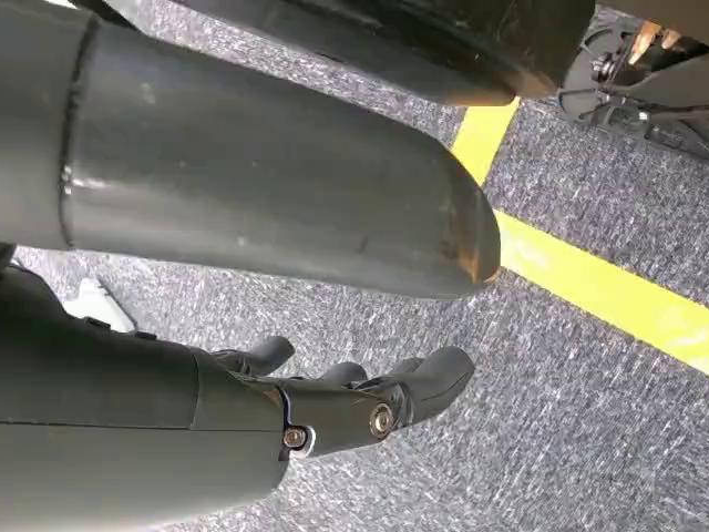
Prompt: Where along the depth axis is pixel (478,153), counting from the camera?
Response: Roughly 67.7 cm from the viewpoint.

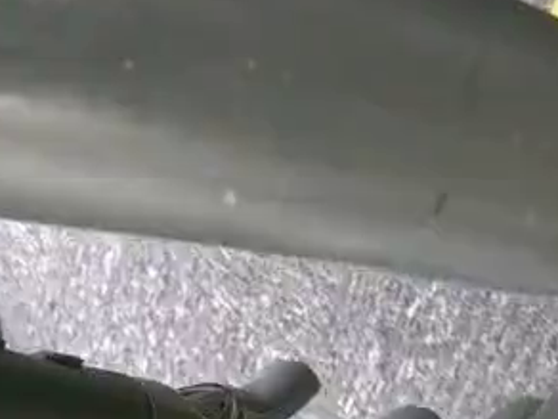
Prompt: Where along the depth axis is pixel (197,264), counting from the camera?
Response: Roughly 100.6 cm from the viewpoint.

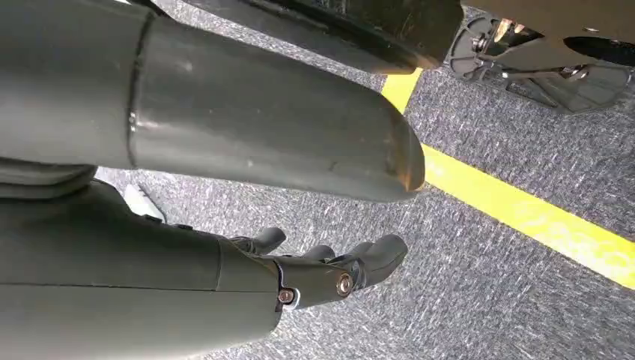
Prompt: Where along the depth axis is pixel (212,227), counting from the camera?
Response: Roughly 110.2 cm from the viewpoint.

